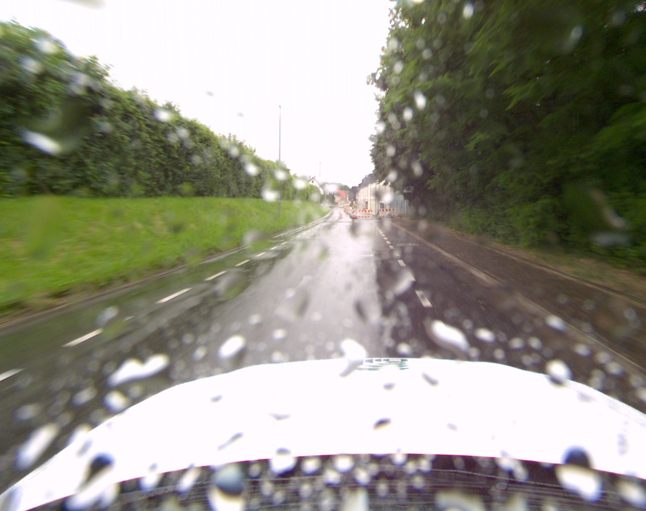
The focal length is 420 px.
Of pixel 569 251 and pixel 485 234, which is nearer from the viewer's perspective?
pixel 569 251

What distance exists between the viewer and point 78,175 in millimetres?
12569

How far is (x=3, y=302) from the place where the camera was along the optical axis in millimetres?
6223

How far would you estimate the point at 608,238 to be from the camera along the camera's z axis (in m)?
7.35

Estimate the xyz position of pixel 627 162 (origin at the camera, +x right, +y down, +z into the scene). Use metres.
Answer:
(5.39, -1.61, 6.64)

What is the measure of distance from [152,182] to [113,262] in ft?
30.6

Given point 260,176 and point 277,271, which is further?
point 260,176

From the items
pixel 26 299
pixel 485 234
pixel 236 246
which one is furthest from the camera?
pixel 236 246

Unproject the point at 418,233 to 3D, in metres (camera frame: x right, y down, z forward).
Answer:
(4.57, -1.05, 19.25)

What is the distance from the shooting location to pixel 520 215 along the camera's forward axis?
9.17m

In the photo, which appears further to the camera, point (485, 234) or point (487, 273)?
point (485, 234)

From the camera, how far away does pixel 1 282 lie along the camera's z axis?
672cm

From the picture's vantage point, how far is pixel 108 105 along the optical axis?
1335cm

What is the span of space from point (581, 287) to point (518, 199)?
4739 millimetres

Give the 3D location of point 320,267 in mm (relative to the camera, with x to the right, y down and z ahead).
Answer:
(-7, 241, 10392)

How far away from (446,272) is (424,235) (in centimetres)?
945

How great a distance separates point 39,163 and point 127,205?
226 cm

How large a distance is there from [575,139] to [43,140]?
12486mm

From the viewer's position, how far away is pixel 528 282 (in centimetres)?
693

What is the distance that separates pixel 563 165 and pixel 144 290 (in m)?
9.54

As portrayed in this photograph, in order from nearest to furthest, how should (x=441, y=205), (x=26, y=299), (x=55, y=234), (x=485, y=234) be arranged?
1. (x=26, y=299)
2. (x=55, y=234)
3. (x=485, y=234)
4. (x=441, y=205)

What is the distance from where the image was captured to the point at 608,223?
717cm

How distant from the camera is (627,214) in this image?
6511 millimetres
